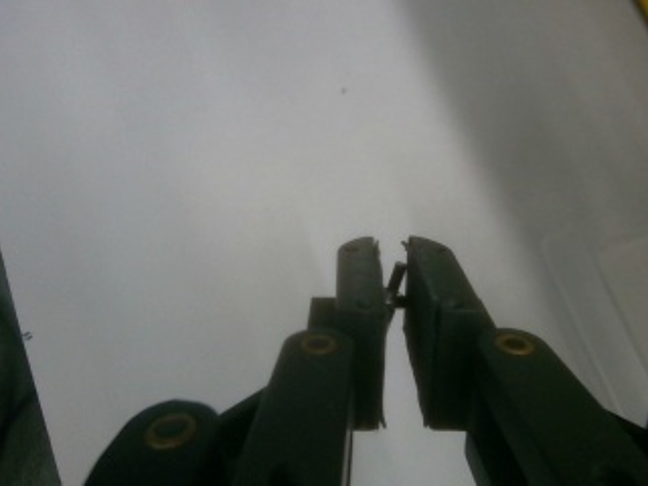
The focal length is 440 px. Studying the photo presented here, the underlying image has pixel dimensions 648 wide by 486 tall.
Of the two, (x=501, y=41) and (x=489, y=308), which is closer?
(x=489, y=308)

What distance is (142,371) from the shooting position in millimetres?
158

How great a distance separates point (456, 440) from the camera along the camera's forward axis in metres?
0.152

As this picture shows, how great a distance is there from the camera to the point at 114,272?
16.4 cm

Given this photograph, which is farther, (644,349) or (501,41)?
(501,41)

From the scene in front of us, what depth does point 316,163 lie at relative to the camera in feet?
0.563

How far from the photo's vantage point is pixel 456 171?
0.171 metres

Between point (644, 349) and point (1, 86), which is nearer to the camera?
point (644, 349)

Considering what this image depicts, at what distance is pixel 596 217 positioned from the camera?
16.7cm

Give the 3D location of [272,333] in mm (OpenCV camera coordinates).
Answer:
(-18, 33, 160)

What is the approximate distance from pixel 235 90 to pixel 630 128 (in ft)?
0.533

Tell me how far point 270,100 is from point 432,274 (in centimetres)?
11.9

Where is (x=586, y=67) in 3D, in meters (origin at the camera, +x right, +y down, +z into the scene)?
(0.111, -0.074, 0.179)

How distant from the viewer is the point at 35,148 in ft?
0.571

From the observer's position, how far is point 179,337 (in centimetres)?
16.0

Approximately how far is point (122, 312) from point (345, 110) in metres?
0.113

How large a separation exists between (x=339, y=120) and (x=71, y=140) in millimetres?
104

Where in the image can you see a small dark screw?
(395,280)
